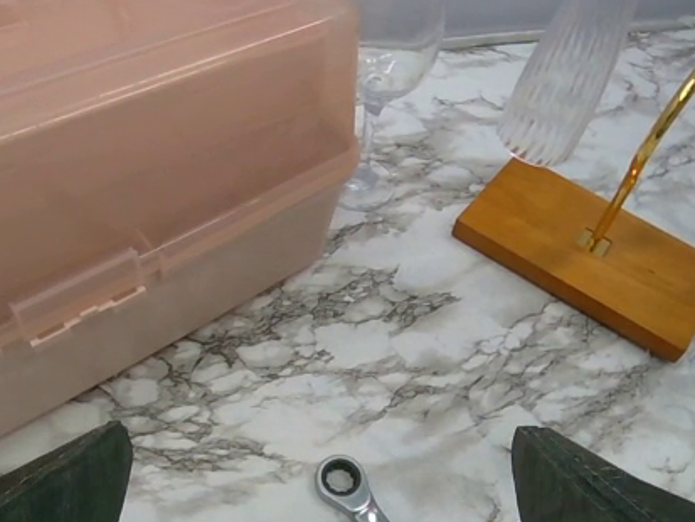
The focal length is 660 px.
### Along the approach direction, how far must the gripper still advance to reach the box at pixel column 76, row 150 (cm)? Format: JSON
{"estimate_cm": 18.8}

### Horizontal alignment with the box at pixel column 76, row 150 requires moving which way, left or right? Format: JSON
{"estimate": "left"}

